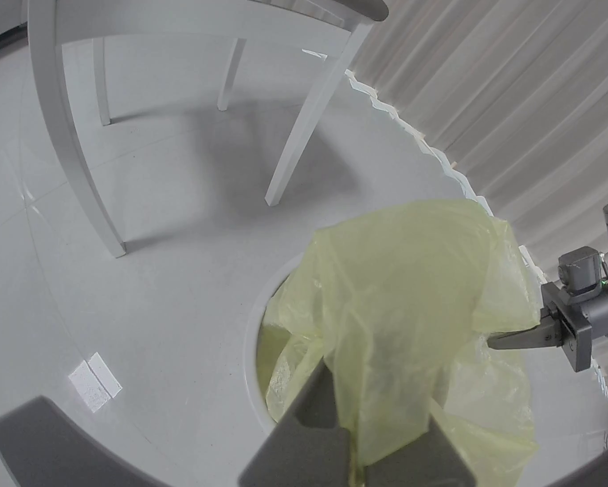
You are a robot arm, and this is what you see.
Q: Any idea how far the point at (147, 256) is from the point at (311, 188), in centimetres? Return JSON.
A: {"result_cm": 41.8}
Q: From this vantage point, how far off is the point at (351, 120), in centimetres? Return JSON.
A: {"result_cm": 90.1}
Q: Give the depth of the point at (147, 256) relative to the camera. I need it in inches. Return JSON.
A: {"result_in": 15.5}
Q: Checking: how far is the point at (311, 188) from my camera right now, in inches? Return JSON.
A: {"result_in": 24.2}
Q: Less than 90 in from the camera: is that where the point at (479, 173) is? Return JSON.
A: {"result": true}
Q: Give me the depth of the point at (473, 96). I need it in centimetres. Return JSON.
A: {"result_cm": 76.8}
